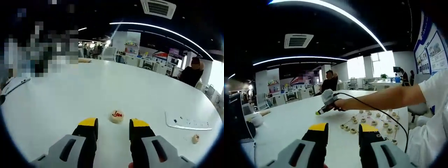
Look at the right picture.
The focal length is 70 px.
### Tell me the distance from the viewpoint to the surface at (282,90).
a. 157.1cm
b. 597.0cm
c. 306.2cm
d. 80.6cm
c

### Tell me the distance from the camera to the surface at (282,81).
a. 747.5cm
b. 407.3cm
b

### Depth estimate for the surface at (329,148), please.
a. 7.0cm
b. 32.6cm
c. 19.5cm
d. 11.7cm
c

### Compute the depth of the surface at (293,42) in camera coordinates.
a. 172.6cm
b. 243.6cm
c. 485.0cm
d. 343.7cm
a

